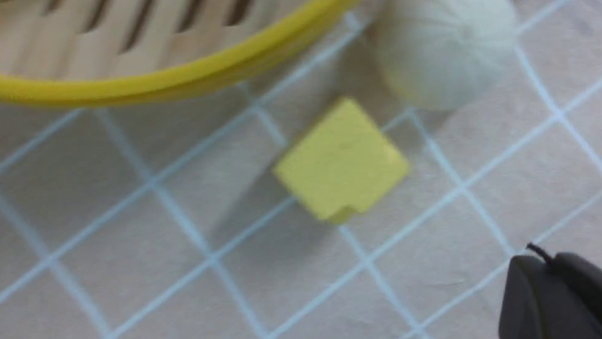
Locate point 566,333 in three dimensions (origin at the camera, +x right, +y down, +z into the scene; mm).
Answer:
(42, 26, 87)

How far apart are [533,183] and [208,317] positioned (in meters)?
0.147

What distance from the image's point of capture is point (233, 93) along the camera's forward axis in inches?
8.90

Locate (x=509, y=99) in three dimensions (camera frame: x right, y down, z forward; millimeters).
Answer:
(87, -29, 230)

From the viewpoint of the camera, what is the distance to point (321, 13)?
16.4 cm

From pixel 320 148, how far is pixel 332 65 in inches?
1.85

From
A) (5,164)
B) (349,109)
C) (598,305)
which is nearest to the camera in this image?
(598,305)

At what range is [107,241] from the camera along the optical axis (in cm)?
22.9

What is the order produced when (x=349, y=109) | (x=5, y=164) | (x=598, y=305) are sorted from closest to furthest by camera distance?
(x=598, y=305) → (x=349, y=109) → (x=5, y=164)

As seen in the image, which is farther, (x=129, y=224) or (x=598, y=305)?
(x=129, y=224)

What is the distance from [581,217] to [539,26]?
0.083m

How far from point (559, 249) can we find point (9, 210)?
0.743ft

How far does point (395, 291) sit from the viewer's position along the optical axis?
234mm

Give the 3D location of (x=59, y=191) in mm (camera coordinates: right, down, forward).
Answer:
(-95, 9, 227)

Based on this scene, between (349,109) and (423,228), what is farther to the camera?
(423,228)

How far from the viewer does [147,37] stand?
7.74 inches

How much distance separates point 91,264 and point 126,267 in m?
0.013

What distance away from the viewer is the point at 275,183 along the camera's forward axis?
0.756ft

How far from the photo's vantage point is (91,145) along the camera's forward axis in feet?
0.741

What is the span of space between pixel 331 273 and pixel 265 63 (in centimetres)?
9.7

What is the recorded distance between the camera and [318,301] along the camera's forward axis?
23.4 cm

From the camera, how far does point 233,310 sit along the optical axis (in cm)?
23.3

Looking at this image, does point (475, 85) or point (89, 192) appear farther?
point (89, 192)
